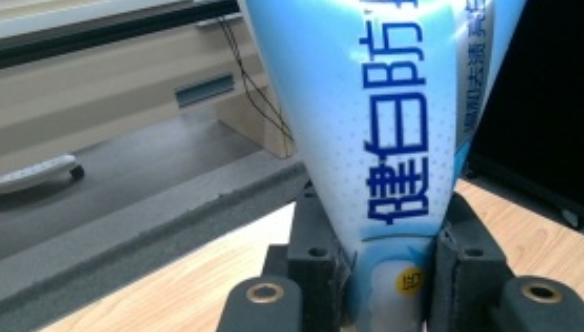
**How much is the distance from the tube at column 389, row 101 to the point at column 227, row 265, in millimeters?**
About 441 millimeters.

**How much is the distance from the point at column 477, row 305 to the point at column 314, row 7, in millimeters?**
About 57 millimeters.

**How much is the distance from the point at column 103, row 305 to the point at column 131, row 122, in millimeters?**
About 1150 millimeters.

